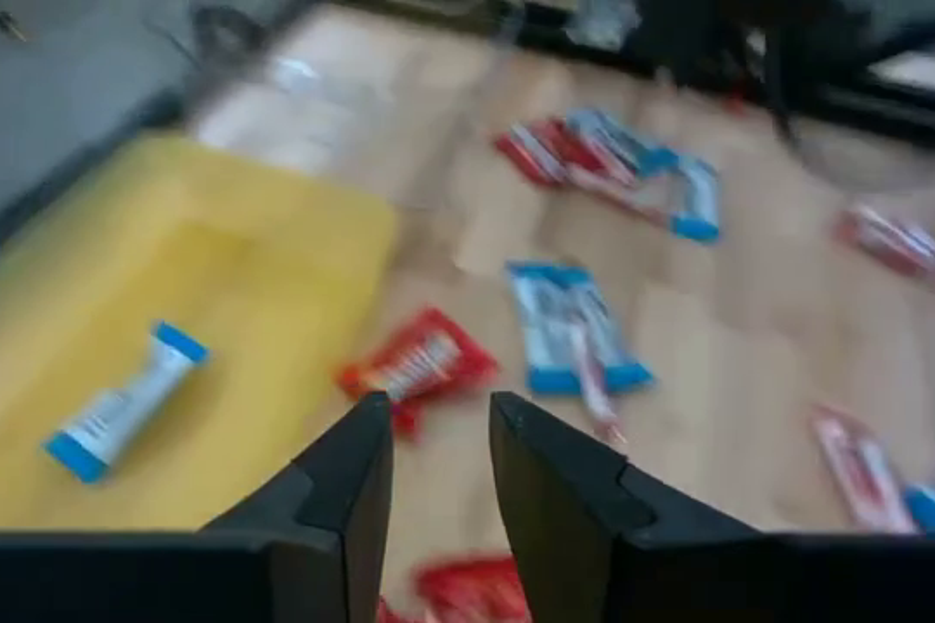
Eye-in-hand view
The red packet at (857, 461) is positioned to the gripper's right.
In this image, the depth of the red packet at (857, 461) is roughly 12.2 in.
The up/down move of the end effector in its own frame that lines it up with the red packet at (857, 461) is 5.0 in down.
